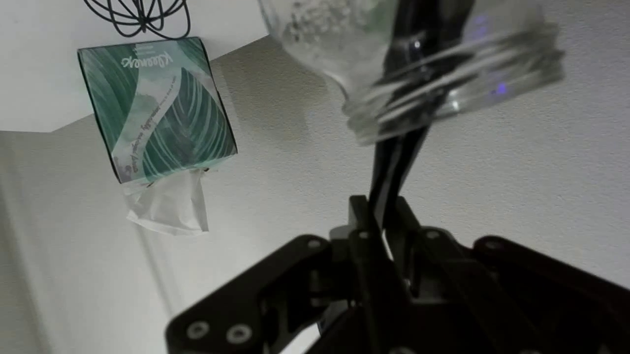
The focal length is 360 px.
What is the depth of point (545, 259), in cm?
11.3
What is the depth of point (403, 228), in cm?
14.0
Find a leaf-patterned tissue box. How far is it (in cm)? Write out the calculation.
Pixel: (163, 122)
Endpoints: (140, 43), (177, 171)
Size in the image = sqrt((177 - 140)^2 + (171 - 43)^2) = 133 px
Real size ≈ 12.4 cm
Depth = focal length * real size / size in the image = 360 * 12.4 / 133 = 33.6 cm
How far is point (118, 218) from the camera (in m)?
0.73
